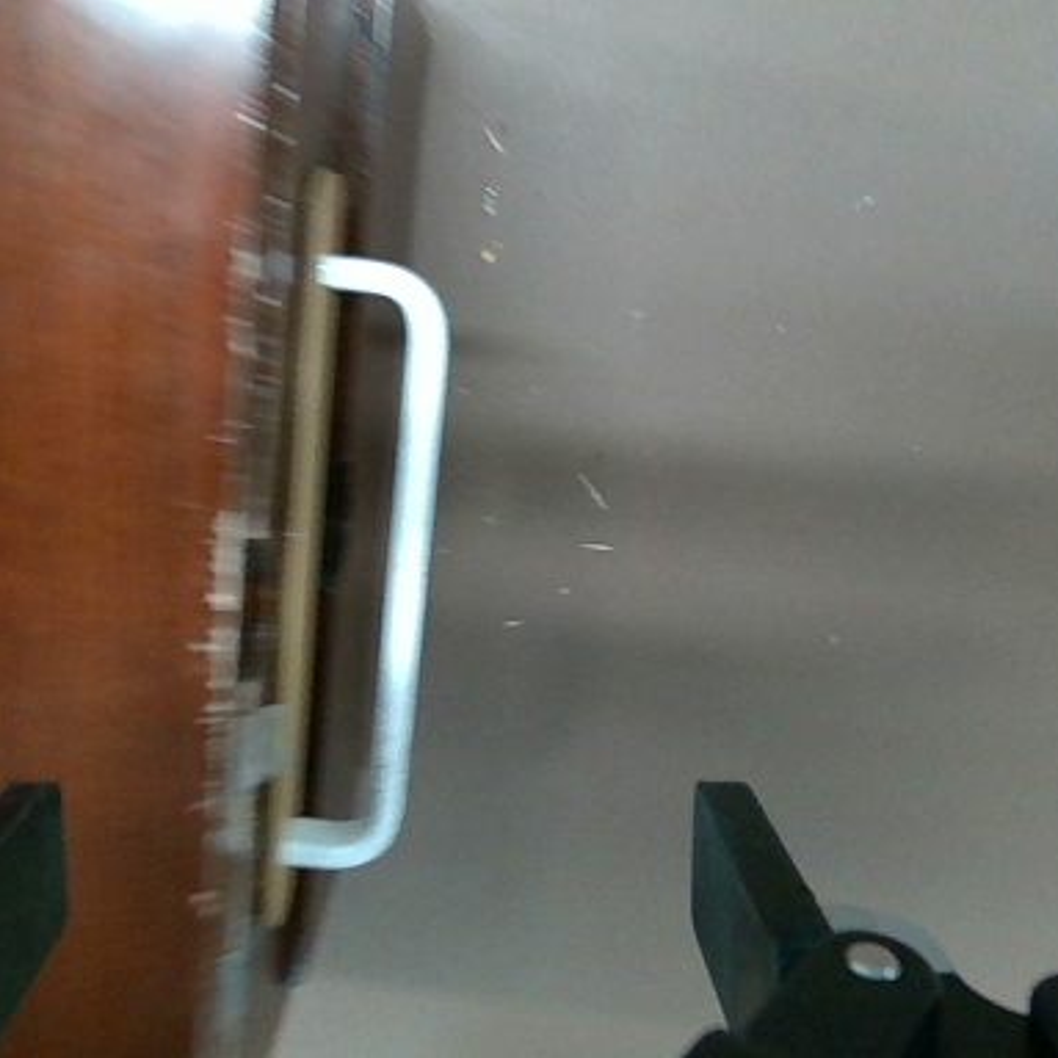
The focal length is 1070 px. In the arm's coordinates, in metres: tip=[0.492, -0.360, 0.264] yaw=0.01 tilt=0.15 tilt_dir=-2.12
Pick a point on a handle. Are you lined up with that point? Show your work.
Handle: at (316, 843)
Where the gripper would land: (474, 418)
Offset right in the image ~ -0.034 m
Offset up in the image ~ -0.075 m
Image right, in the arm's axes = (cos(yaw), sin(yaw)) = (cos(0.01), sin(0.01)) = (1.000, 0.010)
Image up, in the arm's axes = (-sin(yaw), cos(yaw)) = (-0.010, 1.000)
Move = offset right * image right + offset up * image up = -0.034 * (1.000, 0.010) + (-0.075) * (-0.010, 1.000) = (-0.033, -0.075) m
Goal = tip + move = (0.492, -0.360) + (-0.033, -0.075) = (0.459, -0.435) m
Distance to move = sqrt((-0.033)**2 + (-0.075)**2) = 0.082 m
Lined up (within 0.02 m)? 0.082 >= 0.02, so no
